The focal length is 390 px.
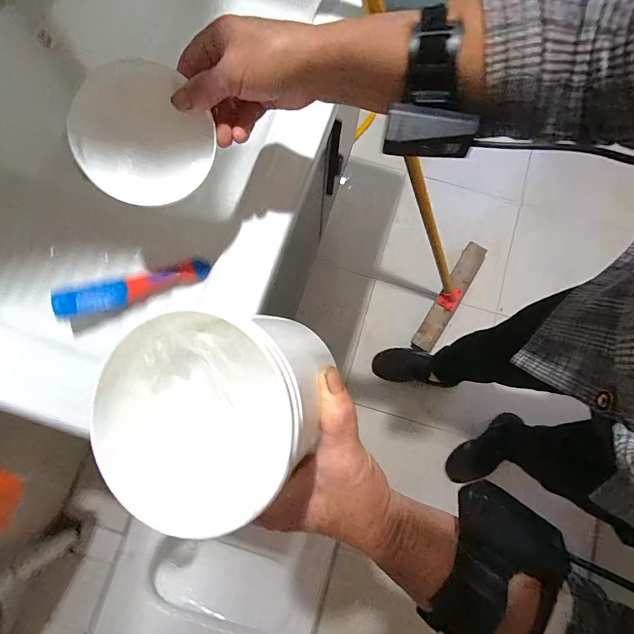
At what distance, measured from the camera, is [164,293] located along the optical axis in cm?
43.9

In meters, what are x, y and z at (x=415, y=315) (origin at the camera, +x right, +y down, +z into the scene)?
(0.291, -0.003, 1.143)

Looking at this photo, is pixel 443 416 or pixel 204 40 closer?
pixel 204 40

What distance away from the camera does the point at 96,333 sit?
42.7 cm

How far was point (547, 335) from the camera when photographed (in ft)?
1.591

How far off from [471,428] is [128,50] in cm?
113.3

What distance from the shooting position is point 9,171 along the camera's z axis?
19.49 inches

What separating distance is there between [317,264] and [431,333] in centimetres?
38.6

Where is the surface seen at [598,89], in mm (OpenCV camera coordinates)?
(180, -146, 248)

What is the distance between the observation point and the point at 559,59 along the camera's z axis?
0.253 m

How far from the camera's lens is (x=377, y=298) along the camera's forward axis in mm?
1160

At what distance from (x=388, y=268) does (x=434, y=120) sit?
874 millimetres

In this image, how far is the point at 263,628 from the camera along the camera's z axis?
43.69 inches

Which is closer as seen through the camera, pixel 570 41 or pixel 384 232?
pixel 570 41

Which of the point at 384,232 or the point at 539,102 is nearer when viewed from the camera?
the point at 539,102

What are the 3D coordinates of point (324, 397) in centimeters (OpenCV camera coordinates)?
(0.4, 4.8, 23.2)

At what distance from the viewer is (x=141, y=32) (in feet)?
1.903

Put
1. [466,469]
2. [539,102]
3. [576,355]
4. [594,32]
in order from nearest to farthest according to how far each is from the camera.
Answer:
[594,32] < [539,102] < [576,355] < [466,469]

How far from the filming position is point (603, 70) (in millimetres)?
240

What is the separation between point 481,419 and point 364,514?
3.160 ft

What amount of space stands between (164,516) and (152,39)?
2.236ft

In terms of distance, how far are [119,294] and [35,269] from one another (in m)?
0.152

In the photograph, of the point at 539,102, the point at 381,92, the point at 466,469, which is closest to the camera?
the point at 539,102
